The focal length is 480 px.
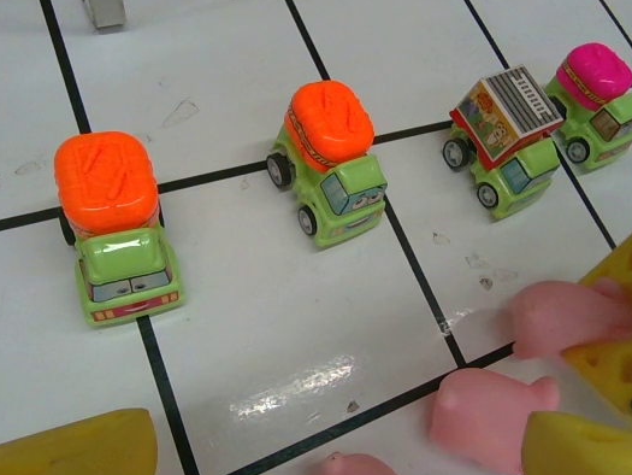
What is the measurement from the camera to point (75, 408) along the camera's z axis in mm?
139

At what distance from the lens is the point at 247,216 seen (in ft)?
0.579

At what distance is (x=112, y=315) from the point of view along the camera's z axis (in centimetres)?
14.3

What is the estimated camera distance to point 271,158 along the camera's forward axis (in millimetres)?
178

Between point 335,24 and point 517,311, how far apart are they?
0.152 m

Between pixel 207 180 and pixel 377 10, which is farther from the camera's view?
pixel 377 10

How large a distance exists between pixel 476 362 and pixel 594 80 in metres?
0.136

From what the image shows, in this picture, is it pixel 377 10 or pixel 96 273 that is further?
pixel 377 10

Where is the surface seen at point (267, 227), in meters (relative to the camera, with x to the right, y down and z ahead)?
(-0.018, -0.004, 0.177)

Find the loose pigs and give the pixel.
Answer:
(485, 414)

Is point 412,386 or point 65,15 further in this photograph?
point 65,15

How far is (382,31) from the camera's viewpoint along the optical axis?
0.232 meters

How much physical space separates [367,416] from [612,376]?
0.078 metres

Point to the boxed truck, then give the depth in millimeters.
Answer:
[506, 103], 180 millimeters

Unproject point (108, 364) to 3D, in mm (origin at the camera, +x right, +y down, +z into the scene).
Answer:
(-64, 39, 146)

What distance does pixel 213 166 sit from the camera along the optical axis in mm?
181

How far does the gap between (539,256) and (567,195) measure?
39mm

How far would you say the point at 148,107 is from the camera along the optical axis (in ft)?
0.607

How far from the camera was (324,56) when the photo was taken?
0.712 ft
